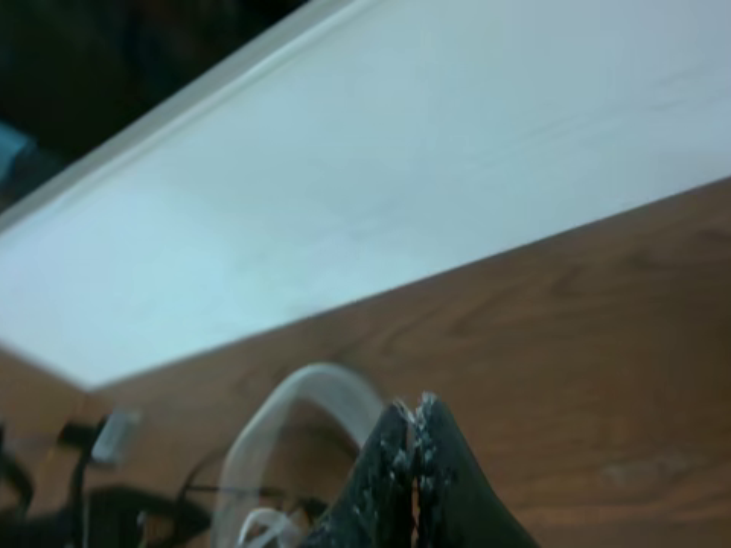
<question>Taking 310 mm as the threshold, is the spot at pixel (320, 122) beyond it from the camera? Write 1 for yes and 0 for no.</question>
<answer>1</answer>
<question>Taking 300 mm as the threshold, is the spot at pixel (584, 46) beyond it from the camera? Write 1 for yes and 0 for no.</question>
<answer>1</answer>
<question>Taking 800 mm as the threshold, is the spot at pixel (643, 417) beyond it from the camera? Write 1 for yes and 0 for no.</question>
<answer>0</answer>
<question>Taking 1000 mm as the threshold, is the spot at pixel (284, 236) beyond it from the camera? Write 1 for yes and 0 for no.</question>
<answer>0</answer>
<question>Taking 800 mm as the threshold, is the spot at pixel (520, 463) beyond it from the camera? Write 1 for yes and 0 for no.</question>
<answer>0</answer>
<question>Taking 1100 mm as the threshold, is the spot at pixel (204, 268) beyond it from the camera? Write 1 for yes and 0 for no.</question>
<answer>0</answer>
